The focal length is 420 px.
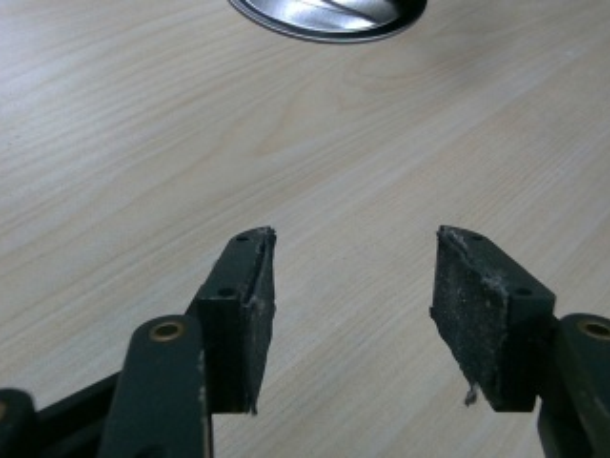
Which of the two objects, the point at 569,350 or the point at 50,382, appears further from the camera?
the point at 50,382

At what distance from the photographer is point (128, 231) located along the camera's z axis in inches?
7.07

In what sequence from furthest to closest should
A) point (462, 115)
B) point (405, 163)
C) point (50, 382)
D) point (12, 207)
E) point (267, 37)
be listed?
point (267, 37)
point (462, 115)
point (405, 163)
point (12, 207)
point (50, 382)

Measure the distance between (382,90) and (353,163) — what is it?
61 millimetres

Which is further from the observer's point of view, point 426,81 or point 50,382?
point 426,81

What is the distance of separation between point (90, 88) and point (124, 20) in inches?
2.51

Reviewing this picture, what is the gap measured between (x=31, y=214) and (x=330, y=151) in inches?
5.44

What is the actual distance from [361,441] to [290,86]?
0.604ft

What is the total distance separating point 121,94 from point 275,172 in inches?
3.78

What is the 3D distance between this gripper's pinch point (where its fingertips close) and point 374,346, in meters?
0.063

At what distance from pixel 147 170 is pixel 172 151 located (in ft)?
0.051

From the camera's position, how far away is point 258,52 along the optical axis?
25.2 cm

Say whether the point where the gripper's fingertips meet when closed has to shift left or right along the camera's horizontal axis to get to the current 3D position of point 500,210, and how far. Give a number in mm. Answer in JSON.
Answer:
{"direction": "right", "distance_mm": 83}

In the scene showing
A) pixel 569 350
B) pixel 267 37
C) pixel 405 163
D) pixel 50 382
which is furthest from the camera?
pixel 267 37

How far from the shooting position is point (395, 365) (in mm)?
158

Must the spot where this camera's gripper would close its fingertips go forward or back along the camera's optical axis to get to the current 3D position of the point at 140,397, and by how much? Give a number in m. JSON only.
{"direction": "back", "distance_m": 0.057}

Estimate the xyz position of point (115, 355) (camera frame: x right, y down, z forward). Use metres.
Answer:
(-0.069, 0.046, 0.152)

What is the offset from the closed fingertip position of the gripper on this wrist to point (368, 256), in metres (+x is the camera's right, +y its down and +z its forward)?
(0.014, 0.005, 0.069)

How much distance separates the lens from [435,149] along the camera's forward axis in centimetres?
22.1

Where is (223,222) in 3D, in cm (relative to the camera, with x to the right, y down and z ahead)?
(-3.6, -0.3, 18.6)

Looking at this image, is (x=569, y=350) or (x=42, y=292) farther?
(x=42, y=292)

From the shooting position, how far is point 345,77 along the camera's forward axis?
246 mm

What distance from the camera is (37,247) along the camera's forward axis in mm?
172

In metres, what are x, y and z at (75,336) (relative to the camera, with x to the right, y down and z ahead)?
(-0.084, 0.040, 0.155)

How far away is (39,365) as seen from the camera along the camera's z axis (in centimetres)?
14.9

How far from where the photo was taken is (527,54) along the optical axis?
277 mm

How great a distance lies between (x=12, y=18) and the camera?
0.248 m
